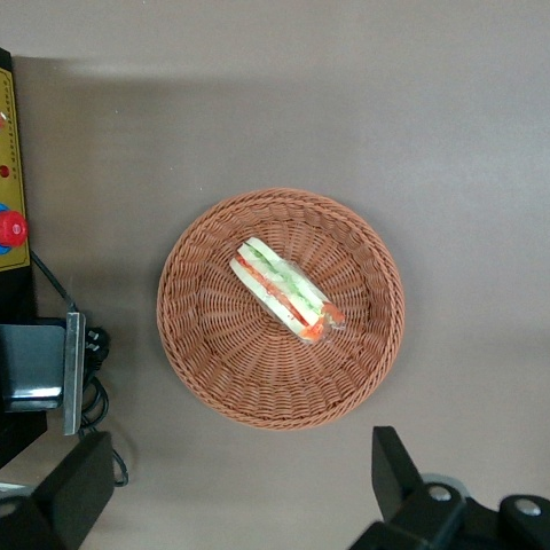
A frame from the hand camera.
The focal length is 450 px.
[INFO] more remote of the basket and the sandwich: the basket
[INFO] the basket_width: 29 cm
[INFO] object width the sandwich: 5 cm
